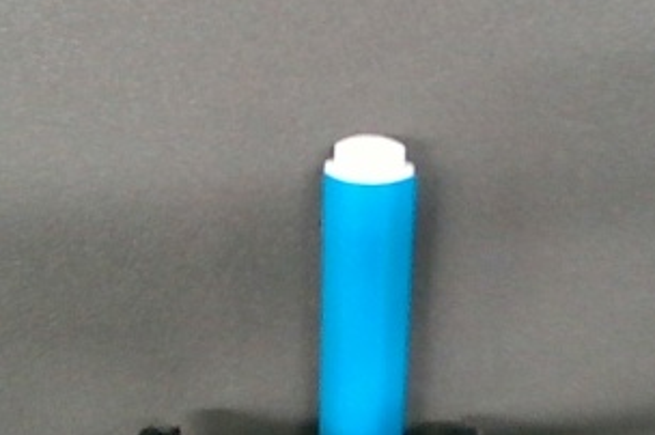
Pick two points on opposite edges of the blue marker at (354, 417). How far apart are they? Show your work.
True span ~ 1.5 cm
Edge pixels: (319, 417), (405, 418)
Apparent span = sqrt((405 - 319)**2 + (418 - 417)**2) = 86 px
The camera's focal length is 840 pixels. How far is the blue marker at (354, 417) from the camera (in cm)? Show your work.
Depth = focal length * true span / apparent span = 840 * 1.5 / 86 = 14.7 cm
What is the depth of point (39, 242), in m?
0.156
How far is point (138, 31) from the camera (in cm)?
14.6
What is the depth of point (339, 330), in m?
0.143
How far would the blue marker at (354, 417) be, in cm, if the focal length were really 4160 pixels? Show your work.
Depth = focal length * true span / apparent span = 4160 * 1.5 / 86 = 72.6 cm
